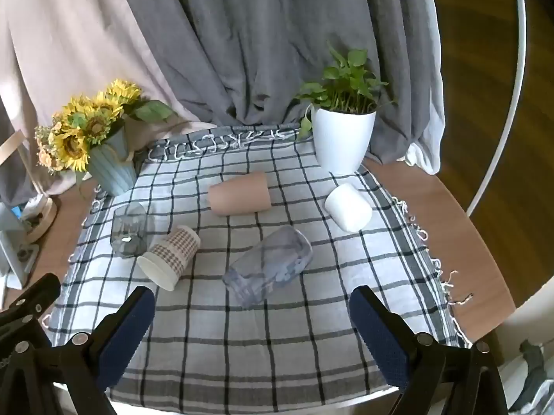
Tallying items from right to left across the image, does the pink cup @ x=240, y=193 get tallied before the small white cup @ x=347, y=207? no
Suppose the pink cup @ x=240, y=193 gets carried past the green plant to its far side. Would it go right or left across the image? right
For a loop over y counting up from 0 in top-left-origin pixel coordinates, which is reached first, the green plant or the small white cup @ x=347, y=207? the green plant
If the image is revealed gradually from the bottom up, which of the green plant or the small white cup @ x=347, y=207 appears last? the green plant
